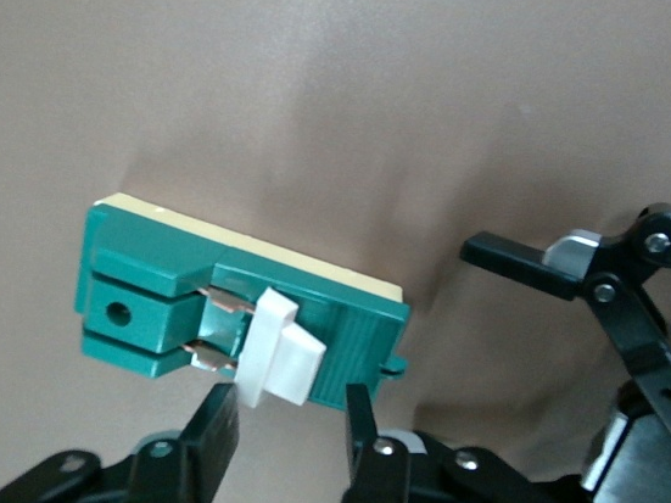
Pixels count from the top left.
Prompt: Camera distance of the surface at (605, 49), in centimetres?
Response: ~14.9 cm

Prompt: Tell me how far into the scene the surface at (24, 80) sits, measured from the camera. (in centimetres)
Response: ~17.1 cm

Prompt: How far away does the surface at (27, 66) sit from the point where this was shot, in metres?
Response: ~0.169 m

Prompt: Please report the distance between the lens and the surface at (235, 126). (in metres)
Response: ~0.168 m

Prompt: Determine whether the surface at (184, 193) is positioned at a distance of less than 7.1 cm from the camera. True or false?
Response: false

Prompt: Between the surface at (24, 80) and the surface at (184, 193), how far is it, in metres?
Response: ~0.072 m

